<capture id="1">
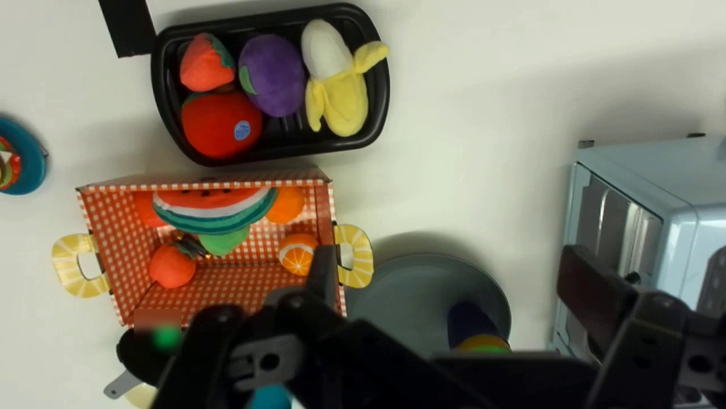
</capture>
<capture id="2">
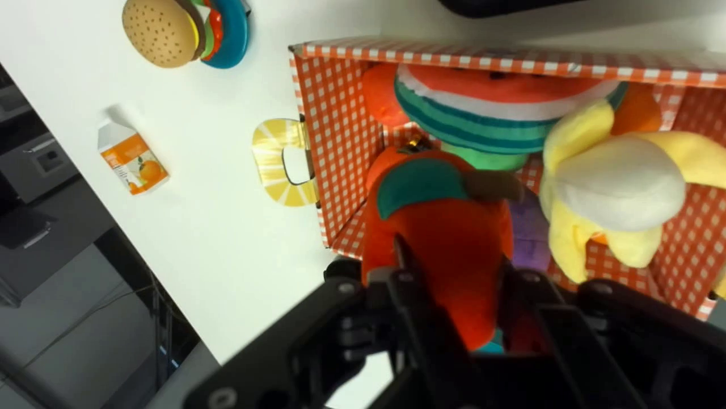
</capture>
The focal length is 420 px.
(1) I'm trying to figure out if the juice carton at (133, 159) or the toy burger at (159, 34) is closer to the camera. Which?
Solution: the toy burger
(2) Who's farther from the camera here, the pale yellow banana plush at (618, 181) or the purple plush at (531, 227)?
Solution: the purple plush
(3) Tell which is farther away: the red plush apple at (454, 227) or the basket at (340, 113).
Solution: the basket
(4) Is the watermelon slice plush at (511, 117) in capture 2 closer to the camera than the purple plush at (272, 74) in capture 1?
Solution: yes
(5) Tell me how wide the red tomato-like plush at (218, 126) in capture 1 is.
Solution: ~0.083 m
